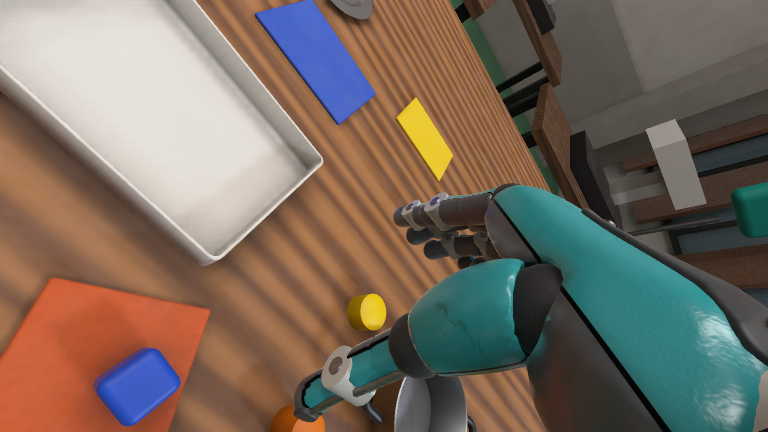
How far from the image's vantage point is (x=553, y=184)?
433.0 cm

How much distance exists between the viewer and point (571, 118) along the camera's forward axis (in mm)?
4027

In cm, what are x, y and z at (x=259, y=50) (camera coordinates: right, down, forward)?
(-14.7, -19.6, 36.4)

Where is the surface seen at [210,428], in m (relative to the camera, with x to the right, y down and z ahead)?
(-0.134, 0.164, 0.238)

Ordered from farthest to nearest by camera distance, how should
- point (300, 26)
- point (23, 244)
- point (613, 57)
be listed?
point (613, 57) → point (300, 26) → point (23, 244)

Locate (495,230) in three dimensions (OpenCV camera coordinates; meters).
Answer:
(0.026, 0.003, 0.072)

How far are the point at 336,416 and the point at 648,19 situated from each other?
463.6 cm

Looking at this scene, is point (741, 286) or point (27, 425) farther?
point (741, 286)

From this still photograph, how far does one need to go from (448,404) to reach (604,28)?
4398 millimetres

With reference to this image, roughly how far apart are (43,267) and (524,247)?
0.933 ft

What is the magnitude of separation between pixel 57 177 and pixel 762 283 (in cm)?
342.5

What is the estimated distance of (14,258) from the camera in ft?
0.627

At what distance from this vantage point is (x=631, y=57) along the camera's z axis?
136.33 inches

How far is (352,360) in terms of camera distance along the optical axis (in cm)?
7.8

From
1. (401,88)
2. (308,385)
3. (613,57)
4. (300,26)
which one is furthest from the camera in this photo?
(613,57)

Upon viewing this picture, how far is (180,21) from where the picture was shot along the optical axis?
30.2 cm

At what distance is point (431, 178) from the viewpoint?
56.1 cm

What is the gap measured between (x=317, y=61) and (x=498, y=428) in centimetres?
63.1

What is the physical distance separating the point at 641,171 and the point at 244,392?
4.820 meters

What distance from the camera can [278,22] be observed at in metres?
0.389

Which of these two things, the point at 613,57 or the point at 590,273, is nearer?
the point at 590,273

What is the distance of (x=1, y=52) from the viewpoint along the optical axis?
0.685 feet

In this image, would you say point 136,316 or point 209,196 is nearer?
point 136,316
